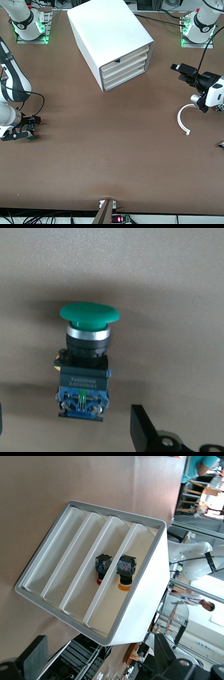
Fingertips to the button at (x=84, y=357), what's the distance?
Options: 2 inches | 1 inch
2 inches
